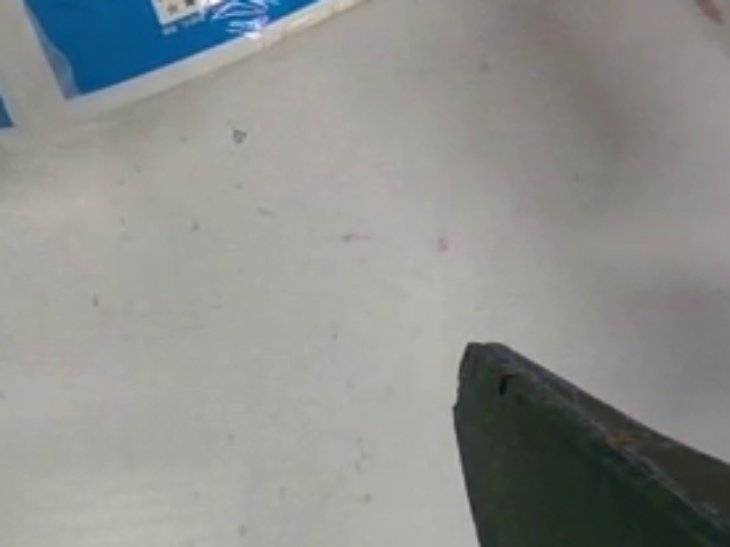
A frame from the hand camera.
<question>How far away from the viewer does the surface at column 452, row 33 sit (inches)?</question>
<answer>16.0 inches.</answer>
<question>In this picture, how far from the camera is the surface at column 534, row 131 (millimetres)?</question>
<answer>438 millimetres.</answer>
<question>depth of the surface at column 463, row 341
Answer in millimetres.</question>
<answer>406 millimetres.</answer>
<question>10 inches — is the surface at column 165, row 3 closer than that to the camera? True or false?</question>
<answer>True.</answer>
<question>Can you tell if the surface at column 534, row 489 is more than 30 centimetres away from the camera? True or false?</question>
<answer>False.</answer>
